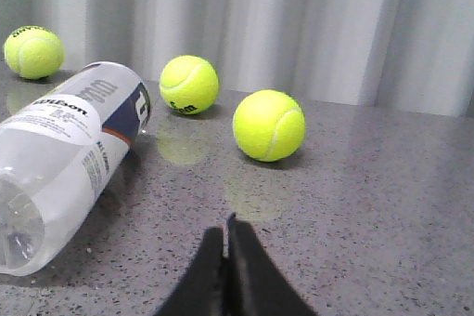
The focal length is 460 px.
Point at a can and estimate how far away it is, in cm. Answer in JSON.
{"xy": [66, 139], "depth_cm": 26.1}
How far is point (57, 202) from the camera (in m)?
0.233
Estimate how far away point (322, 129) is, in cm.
53.5
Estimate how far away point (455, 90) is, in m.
0.657
